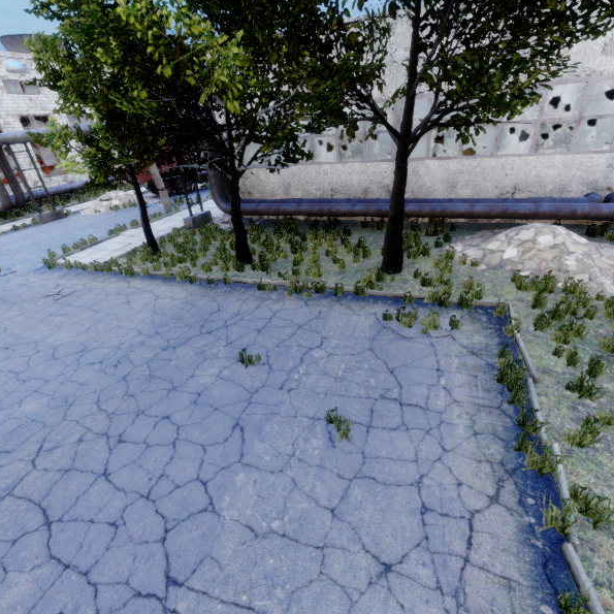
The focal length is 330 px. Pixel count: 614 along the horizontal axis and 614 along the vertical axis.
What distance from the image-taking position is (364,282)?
10.5 m

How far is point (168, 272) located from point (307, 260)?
512 centimetres

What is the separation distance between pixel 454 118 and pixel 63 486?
41.4ft

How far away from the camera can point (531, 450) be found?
509 centimetres

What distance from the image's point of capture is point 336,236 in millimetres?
14896

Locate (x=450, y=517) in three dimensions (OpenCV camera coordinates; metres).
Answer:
(1.91, 2.80, 4.38)

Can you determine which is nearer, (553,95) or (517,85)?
(517,85)

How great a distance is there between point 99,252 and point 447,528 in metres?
17.2

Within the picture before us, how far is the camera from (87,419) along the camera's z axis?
6.43 meters

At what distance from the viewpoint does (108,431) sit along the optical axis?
6120 mm

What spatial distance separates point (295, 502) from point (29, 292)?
12.9 meters

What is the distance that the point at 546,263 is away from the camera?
33.0 ft

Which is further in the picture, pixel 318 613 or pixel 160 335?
pixel 160 335

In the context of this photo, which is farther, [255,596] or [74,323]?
[74,323]

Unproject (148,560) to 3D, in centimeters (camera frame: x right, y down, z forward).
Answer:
(-204, 325, 422)

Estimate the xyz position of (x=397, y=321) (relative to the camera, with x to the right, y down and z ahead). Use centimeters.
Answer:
(231, 37, 841)

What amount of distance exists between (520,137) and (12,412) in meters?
41.8

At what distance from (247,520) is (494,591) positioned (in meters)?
3.06

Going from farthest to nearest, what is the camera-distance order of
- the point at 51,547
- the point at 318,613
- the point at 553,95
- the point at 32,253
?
the point at 553,95, the point at 32,253, the point at 51,547, the point at 318,613

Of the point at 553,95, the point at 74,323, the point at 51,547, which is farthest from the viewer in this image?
the point at 553,95

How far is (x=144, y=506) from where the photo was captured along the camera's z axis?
4845 mm

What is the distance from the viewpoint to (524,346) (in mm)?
7098

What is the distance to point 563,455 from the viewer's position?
464 cm
